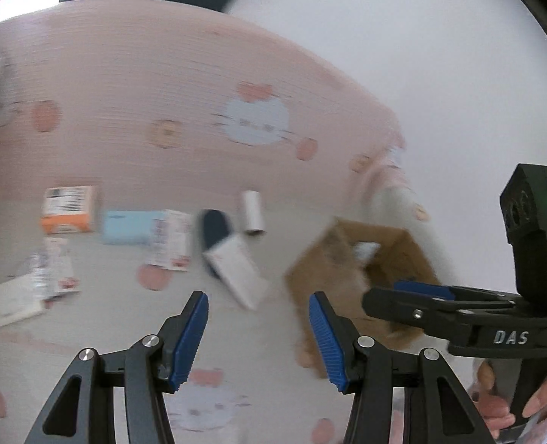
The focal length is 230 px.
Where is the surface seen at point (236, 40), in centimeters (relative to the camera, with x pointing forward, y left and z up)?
(34.4, 6.5, 35.4)

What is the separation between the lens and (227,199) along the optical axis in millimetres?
550

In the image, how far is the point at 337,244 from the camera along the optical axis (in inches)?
14.62

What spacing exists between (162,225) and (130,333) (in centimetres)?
20.6

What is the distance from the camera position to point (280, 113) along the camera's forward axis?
1.630 ft

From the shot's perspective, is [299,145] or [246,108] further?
[299,145]

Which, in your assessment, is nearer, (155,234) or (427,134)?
(155,234)

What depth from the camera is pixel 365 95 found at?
562mm

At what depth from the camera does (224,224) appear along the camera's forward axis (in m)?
0.482

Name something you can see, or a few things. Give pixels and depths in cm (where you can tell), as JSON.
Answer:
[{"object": "white wall", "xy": [456, 80]}, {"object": "cardboard box", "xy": [342, 250], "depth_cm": 35.8}, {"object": "large white box", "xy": [238, 271], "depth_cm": 43.3}]

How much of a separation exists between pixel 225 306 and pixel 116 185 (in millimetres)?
334

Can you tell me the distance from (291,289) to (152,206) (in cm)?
34.6

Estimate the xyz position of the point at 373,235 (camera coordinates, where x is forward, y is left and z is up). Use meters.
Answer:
(0.475, -0.218, -0.026)

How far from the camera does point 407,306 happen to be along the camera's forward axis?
0.347 feet

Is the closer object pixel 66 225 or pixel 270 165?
pixel 66 225

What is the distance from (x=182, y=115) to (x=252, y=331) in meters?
0.436

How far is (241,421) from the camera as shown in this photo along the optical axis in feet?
0.851

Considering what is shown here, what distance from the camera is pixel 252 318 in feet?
1.327
